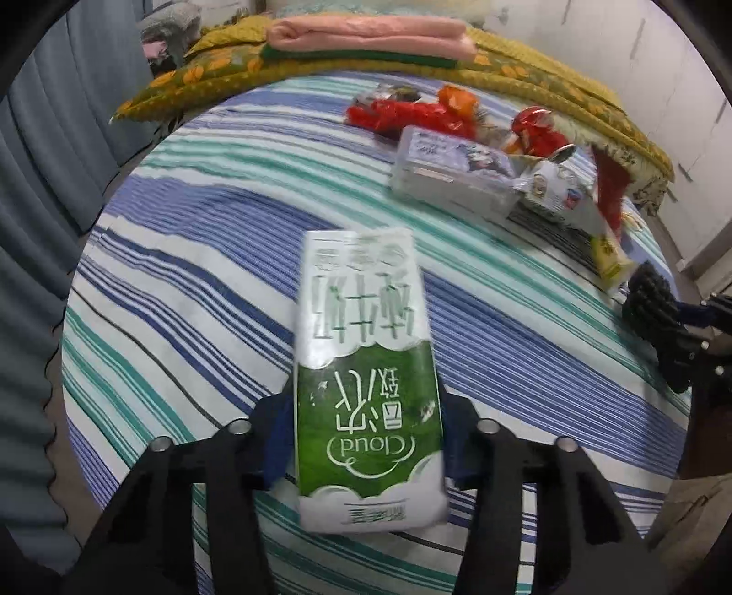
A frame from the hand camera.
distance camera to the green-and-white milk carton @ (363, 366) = 9.6 centimetres
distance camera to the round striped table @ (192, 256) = 15.4 centimetres
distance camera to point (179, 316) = 13.5 centimetres
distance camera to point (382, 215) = 17.8 centimetres
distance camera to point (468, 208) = 18.7 centimetres
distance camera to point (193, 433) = 10.8 centimetres
